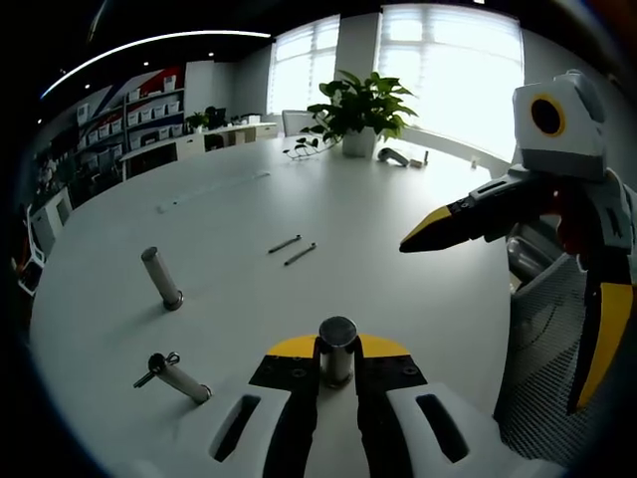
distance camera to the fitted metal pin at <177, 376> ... 75 mm
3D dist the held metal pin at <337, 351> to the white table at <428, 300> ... 149 mm
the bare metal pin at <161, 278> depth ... 143 mm
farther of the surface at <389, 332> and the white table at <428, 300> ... the white table at <428, 300>
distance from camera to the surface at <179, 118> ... 3089 mm
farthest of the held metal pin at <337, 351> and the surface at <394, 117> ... the surface at <394, 117>
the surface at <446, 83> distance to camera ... 1510 mm
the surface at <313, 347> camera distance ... 95 mm
